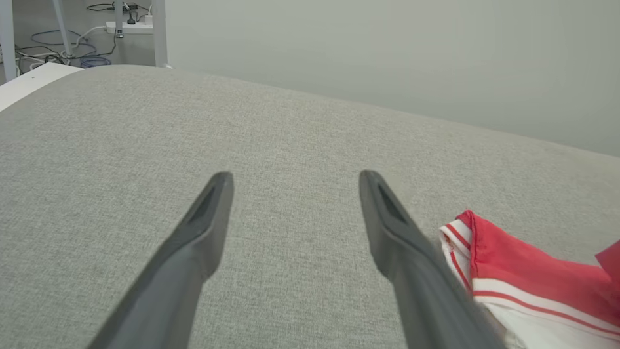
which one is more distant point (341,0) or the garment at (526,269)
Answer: point (341,0)
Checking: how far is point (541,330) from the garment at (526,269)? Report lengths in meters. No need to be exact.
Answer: roughly 0.05 meters
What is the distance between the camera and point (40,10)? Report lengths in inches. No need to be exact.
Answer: roughly 61 inches
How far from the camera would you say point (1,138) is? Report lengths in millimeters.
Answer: roughly 275 millimeters
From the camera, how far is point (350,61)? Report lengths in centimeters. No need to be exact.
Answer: roughly 68 centimeters
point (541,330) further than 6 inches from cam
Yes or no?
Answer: yes
